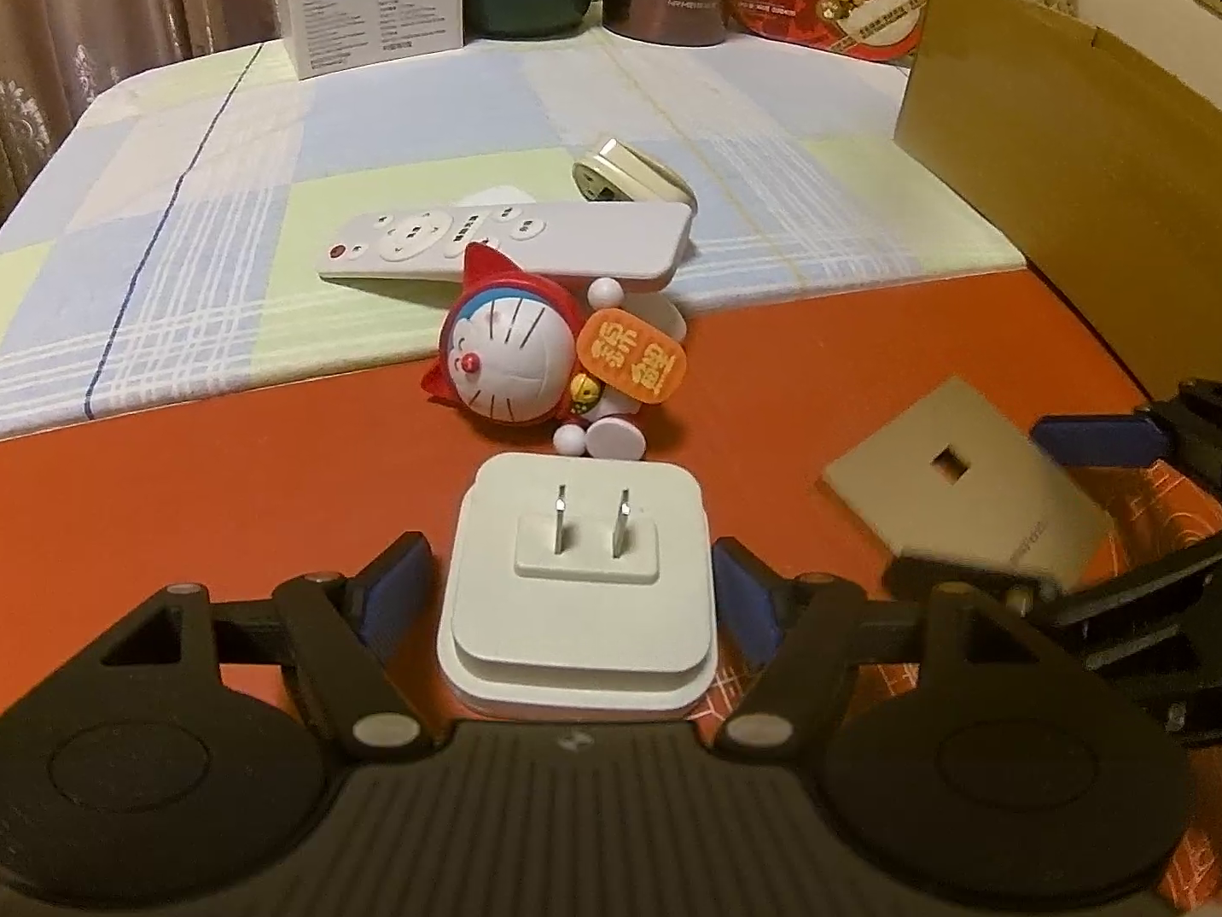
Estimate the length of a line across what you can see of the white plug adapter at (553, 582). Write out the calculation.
Physical span ≈ 5.5 cm
Edge pixels: (446, 577), (713, 591)
Span in pixels = √((713 − 446)² + (591 − 577)²) = 267 px
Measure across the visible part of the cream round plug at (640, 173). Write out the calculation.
Physical span ≈ 4.1 cm
Edge pixels: (573, 167), (678, 177)
Span in pixels = √((678 − 573)² + (177 − 167)²) = 105 px
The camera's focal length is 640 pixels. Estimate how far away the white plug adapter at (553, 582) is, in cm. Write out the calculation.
Depth = focal length × physical span ÷ span in pixels = 640 × 5.5 ÷ 267 = 13.2 cm
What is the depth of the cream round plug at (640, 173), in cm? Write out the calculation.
Depth = focal length × physical span ÷ span in pixels = 640 × 4.1 ÷ 105 = 25.0 cm
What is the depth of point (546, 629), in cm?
11.7
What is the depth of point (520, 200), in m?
0.282
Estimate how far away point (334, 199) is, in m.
0.284
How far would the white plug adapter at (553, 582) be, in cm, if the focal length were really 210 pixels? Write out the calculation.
Depth = focal length × physical span ÷ span in pixels = 210 × 5.5 ÷ 267 = 4.3 cm
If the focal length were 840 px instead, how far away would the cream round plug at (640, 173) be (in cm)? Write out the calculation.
Depth = focal length × physical span ÷ span in pixels = 840 × 4.1 ÷ 105 = 32.8 cm
